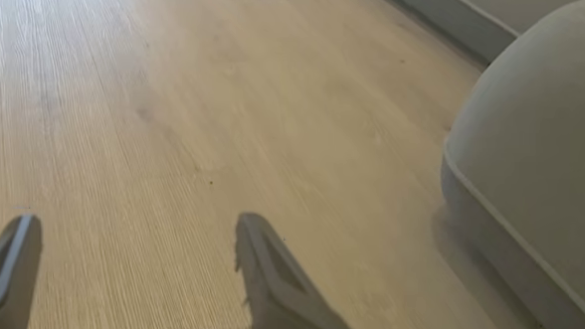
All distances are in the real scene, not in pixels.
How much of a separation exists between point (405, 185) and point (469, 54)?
0.570 m

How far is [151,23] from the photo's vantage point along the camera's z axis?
109.3cm

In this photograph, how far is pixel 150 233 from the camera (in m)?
0.637

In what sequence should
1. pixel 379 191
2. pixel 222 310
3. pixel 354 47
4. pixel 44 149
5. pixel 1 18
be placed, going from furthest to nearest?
1. pixel 354 47
2. pixel 1 18
3. pixel 379 191
4. pixel 44 149
5. pixel 222 310

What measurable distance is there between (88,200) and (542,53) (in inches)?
22.52

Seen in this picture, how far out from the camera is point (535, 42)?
2.006 ft

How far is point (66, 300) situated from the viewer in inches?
20.71

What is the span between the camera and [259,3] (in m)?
1.291

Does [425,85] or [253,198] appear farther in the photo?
[425,85]

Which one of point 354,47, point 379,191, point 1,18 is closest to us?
point 379,191

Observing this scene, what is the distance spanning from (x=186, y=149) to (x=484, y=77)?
1.378 feet

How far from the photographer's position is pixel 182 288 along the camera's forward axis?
587 millimetres

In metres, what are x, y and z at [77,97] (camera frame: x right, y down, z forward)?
(-0.386, -0.124, 0.820)

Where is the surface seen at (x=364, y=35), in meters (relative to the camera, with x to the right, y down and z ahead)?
(0.162, -0.312, 1.262)

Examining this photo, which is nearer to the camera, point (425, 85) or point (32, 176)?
point (32, 176)

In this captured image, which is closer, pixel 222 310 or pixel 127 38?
pixel 222 310

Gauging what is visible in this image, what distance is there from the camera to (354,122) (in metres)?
0.961

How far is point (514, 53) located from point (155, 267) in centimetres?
48.9

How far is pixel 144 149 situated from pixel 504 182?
1.603 ft

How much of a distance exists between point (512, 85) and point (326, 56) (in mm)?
562

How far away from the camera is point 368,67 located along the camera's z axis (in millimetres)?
1138

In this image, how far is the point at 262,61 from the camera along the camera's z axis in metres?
1.065

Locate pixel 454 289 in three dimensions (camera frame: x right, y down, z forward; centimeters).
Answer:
(20.2, 16.4, 70.9)
